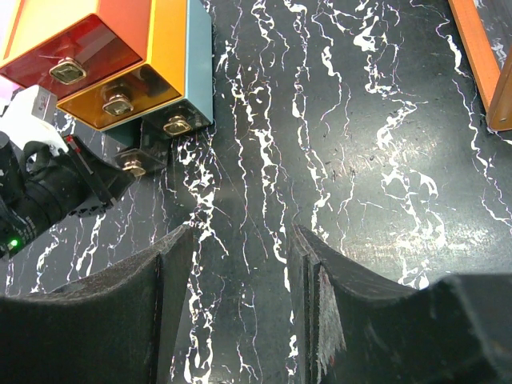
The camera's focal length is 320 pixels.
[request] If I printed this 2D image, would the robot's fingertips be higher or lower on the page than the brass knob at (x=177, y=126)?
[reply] In the 2D image, the robot's fingertips appear lower than the brass knob at (x=177, y=126).
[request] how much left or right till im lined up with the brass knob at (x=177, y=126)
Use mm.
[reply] Roughly 105 millimeters left for the brass knob at (x=177, y=126).
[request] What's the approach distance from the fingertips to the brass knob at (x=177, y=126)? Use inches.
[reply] Estimated 11.6 inches.
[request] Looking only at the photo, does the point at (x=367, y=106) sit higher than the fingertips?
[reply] Yes.
